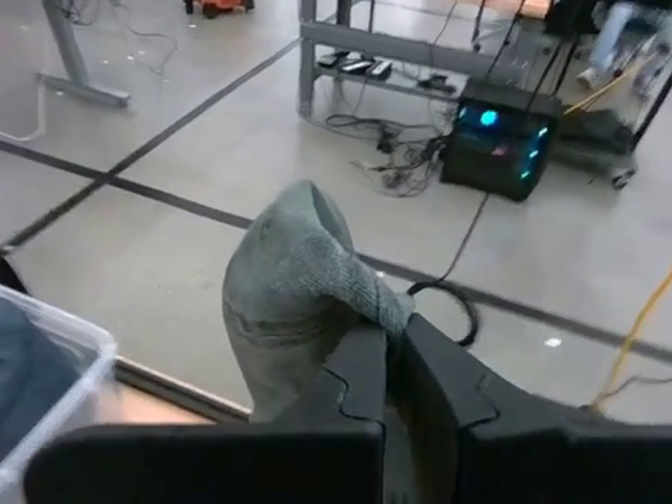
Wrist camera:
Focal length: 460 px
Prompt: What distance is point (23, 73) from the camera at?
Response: 3.11 meters

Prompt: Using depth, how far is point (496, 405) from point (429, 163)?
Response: 2.63 meters

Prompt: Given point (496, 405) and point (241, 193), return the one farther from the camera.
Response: point (241, 193)

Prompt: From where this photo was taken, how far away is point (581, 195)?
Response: 2.45 meters

